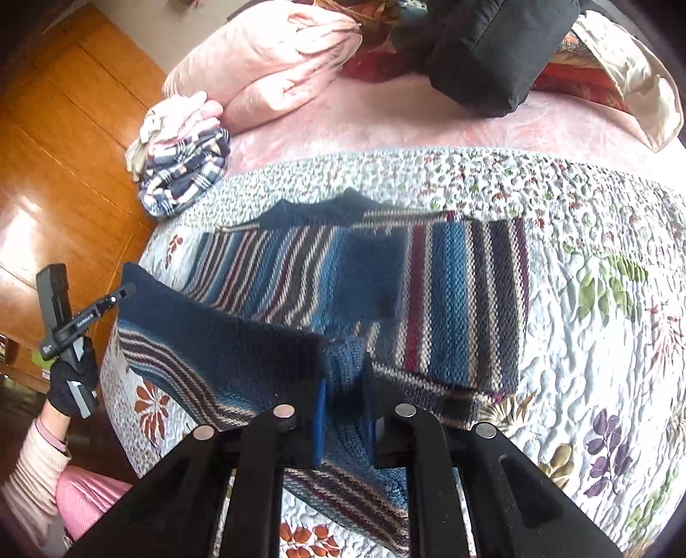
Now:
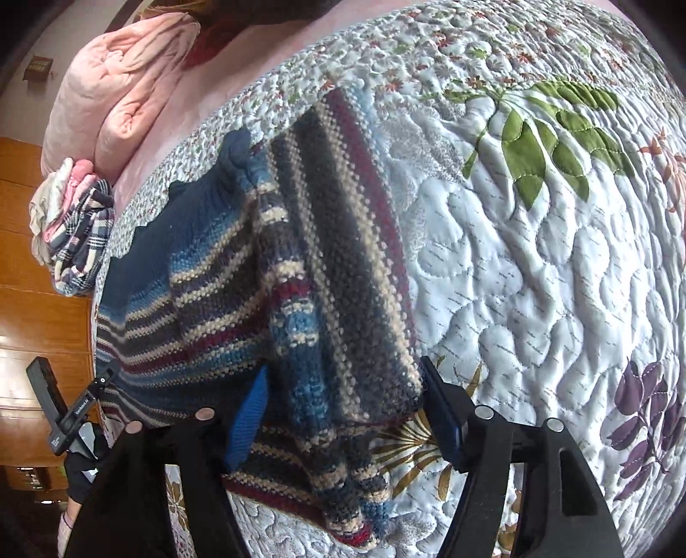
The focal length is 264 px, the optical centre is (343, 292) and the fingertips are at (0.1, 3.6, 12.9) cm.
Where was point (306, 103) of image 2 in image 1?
[483, 200]
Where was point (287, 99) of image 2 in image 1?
[468, 186]
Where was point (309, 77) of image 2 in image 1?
[487, 179]
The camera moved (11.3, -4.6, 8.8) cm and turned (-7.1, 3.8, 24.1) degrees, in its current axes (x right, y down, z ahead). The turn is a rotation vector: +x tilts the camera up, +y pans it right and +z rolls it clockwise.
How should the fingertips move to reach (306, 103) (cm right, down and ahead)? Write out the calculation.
Same point in image 1: (483, 200)
Lens distortion: too large to triangulate
Estimated depth ≈ 16.9 cm
Right of the camera ≈ -2.9 cm
Down from the camera ≈ -15.1 cm
From the fingertips = (right, down, depth) − fingertips = (-2.9, -15.1, 16.9) − (0.1, 3.6, 12.9) = (-3.0, -18.7, 4.0) cm
Would the fingertips close on that exact spot? no
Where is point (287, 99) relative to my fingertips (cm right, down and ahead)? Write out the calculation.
Same point in image 1: (468, 186)
Lens distortion: too large to triangulate
Estimated depth ≈ 18.4 cm
Right of the camera ≈ -4.9 cm
Down from the camera ≈ -17.1 cm
From the fingertips = (right, down, depth) − fingertips = (-4.9, -17.1, 18.4) − (0.1, 3.6, 12.9) = (-5.0, -20.7, 5.5) cm
Would the fingertips close on that exact spot? no
